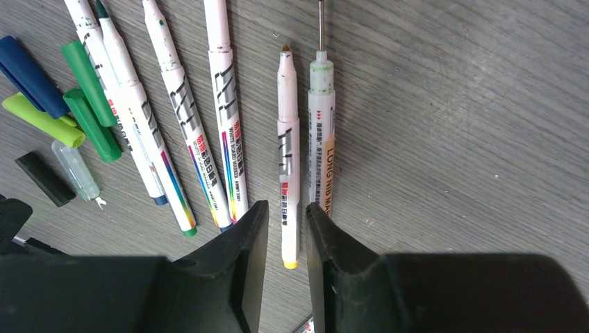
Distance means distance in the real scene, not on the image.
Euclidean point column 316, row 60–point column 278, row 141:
4 cm.
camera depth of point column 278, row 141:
14 cm.
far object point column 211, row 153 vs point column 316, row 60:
Point column 211, row 153.
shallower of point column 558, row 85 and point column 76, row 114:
Point column 558, row 85.
